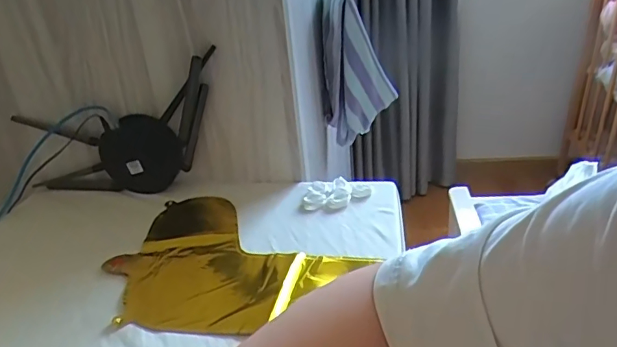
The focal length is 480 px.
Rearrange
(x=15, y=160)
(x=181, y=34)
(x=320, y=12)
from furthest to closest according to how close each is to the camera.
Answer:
1. (x=320, y=12)
2. (x=15, y=160)
3. (x=181, y=34)

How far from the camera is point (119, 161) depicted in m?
0.70

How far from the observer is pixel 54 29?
659 mm

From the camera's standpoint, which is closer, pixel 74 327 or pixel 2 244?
pixel 74 327

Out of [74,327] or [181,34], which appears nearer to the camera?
[74,327]

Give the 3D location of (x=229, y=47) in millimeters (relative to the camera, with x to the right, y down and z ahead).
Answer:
(-103, -165, 634)

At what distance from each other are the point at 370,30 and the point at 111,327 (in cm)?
140.5

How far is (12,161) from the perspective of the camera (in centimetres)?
76.1

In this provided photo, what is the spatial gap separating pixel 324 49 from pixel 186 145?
1.253 feet

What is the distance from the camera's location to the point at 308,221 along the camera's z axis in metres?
0.62

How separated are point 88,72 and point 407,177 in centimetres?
160.1

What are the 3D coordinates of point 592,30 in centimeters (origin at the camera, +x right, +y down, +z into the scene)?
(118.3, -59.4, 201.5)

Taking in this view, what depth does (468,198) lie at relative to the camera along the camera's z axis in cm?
130.3

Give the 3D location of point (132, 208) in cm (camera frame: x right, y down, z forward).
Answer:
(-24.8, 4.9, 68.1)

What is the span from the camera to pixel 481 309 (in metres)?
0.29

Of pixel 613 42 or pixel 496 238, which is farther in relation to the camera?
pixel 613 42

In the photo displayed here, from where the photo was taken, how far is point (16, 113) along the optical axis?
72.4cm

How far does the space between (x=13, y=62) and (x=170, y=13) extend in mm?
255

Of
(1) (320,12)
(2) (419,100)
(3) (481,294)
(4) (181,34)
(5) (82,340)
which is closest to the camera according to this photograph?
(3) (481,294)

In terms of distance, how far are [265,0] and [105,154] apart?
0.33 m

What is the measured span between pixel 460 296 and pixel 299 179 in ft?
1.43

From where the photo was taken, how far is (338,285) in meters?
0.38

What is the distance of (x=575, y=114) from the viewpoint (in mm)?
2111
